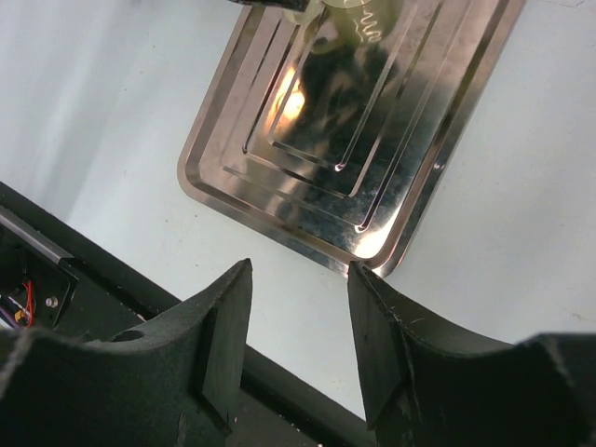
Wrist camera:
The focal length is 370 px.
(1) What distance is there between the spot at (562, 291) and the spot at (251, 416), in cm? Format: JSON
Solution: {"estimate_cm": 29.6}
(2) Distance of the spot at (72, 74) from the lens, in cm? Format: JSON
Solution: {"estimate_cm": 48.3}
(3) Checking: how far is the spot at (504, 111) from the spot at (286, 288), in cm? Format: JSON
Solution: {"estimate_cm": 24.7}
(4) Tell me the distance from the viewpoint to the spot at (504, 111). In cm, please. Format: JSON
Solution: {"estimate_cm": 30.0}
